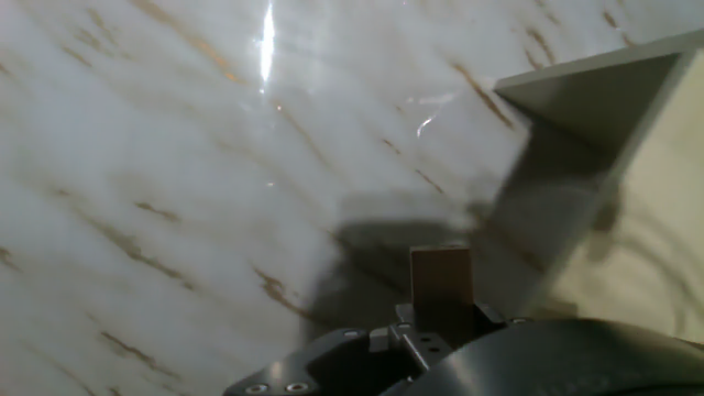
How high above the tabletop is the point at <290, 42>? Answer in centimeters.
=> 0 cm
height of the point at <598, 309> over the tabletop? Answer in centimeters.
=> 26 cm
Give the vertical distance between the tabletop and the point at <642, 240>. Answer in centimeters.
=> 26 cm
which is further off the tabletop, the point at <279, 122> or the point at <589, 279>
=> the point at <589, 279>
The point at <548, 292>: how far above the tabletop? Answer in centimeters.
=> 26 cm
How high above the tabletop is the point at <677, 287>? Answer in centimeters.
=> 26 cm
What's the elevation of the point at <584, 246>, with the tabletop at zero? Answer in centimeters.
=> 26 cm
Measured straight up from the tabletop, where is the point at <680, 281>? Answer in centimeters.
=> 26 cm
